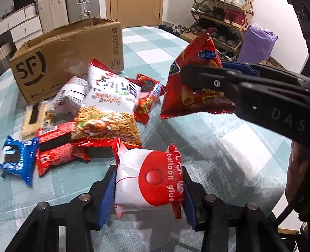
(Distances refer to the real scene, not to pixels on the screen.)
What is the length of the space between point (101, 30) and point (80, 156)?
0.242 m

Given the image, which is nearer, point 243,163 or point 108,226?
point 108,226

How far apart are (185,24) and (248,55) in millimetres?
1495

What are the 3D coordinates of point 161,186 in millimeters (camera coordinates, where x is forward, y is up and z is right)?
(92, -40, 4)

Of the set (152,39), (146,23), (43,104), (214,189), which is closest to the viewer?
(214,189)

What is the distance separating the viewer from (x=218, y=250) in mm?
39

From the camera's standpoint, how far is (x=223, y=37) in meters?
1.548

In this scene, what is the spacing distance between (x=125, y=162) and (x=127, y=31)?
68.7 cm

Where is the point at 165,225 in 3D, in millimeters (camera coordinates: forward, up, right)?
(152, -122, 14)

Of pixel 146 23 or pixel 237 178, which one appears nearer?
pixel 237 178

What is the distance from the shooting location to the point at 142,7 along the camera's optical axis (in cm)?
211.1

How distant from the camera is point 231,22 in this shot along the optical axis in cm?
128.9

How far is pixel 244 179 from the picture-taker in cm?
20.1

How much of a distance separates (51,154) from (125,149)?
142 mm

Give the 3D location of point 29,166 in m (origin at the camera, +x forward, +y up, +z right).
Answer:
(0.160, -0.061, -0.191)

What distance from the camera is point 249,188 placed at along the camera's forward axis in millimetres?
191

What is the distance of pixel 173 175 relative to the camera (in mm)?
97

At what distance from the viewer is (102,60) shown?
0.290 metres

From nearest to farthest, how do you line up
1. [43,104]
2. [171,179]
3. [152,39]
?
1. [171,179]
2. [43,104]
3. [152,39]

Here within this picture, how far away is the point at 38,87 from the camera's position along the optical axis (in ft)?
0.767

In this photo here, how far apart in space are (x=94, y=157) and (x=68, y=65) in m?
0.200

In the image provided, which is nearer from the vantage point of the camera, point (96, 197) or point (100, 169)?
point (96, 197)

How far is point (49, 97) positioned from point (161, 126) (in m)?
0.256
